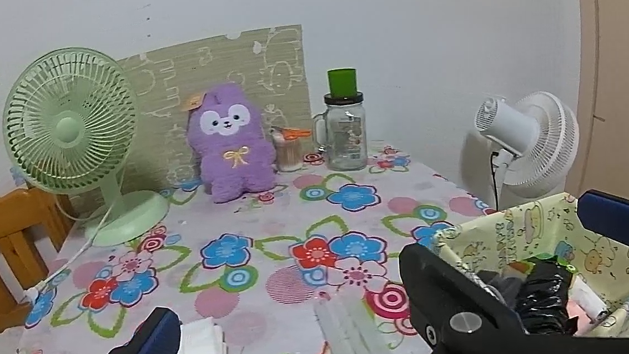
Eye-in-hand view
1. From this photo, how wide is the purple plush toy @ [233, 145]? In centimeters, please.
13.2 centimeters.
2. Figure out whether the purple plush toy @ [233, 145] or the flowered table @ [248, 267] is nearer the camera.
The flowered table.
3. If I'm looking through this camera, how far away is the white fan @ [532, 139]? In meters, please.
0.704 meters.
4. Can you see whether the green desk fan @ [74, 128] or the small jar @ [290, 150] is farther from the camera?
The small jar.
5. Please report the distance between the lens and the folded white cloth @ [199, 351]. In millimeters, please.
279 millimeters.
